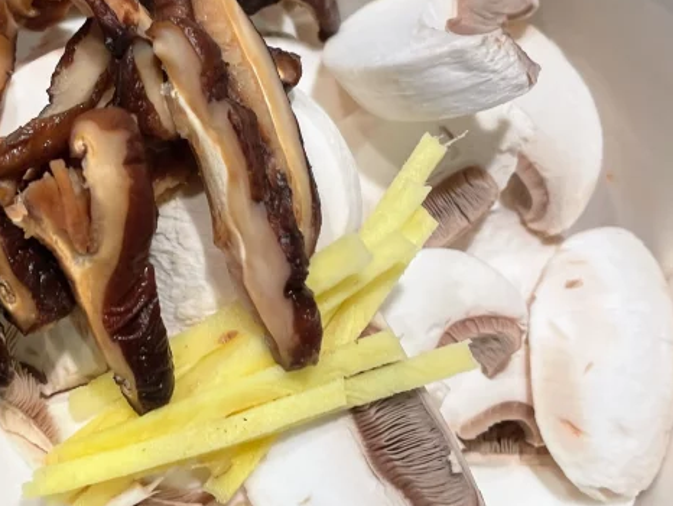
how big is the yellow ginger strip at 253,421 lengthwise
In inches, please. A rough figure will do. -> 3
Which one's nearer, the white mushroom flesh at 605,363 or the rehydrated shiitake mushroom at 237,156? -> rehydrated shiitake mushroom
Give me the range from the camera to the sliced shiitake strip at 249,74. In inches, please. A rough figure will do. -> 8
